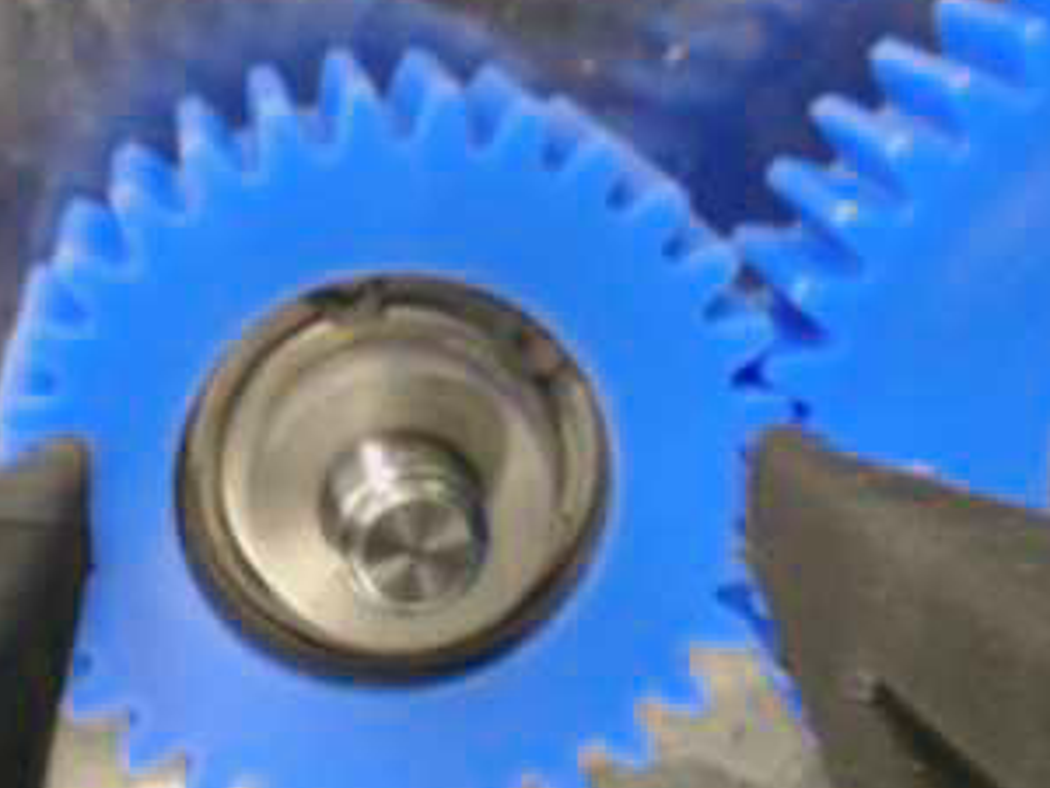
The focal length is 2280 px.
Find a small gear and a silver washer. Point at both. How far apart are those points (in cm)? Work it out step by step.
Small gear: at (393, 358), depth ≈ 18.0 cm
Silver washer: at (393, 474), depth ≈ 17.2 cm
Gap in the image plane ≈ 0.9 cm
Depth gap = 18.0 - 17.2 = 0.8 cm
Distance = √(gap in the image plane² + depth gap²) = √(0.9² + 0.8²) = 1.2 cm
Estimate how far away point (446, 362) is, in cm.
18.0
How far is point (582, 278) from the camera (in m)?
0.178
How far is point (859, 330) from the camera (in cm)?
17.9
